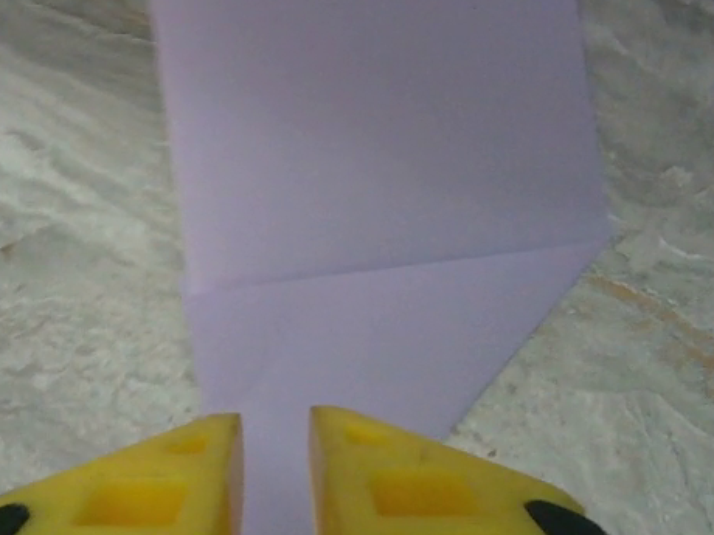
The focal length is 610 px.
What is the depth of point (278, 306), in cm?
15.4
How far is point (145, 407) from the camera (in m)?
0.16
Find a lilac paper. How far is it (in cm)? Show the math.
Pixel: (370, 70)
Edge pixels: (182, 222), (599, 170)
Apparent span = √((599 − 182)² + (222 − 170)²) = 420 px
True span ≈ 10.2 cm
Distance = focal length × true span ÷ apparent span = 610 × 10.2 ÷ 420 = 14.8 cm
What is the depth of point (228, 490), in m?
0.07
